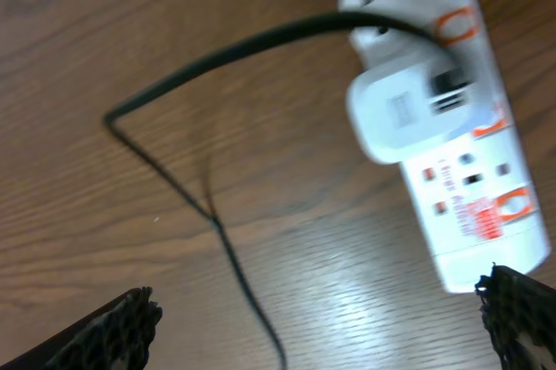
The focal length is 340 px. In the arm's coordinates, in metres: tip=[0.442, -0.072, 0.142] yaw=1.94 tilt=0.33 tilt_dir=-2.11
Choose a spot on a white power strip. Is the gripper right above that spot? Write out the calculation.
White power strip: at (436, 130)
Spot straight below the gripper: (350, 197)
Error right in the picture ≈ 0.046 m
Error up in the picture ≈ 0.050 m
Picture right, in the arm's axes = (cos(yaw), sin(yaw)) = (cos(1.94), sin(1.94)) = (-0.361, 0.933)
Picture up, in the arm's axes = (-sin(yaw), cos(yaw)) = (-0.933, -0.361)
Move = error right × picture right + error up × picture up = 0.046 × (-0.361, 0.933) + 0.050 × (-0.933, -0.361) = (-0.063, 0.025) m
Goal = tip + move = (0.442, -0.072) + (-0.063, 0.025) = (0.379, -0.047) m
Distance to move = √((-0.063)² + 0.025²) = 0.068 m
Lined up (within 0.02 m)? 0.068 ≥ 0.02, so no
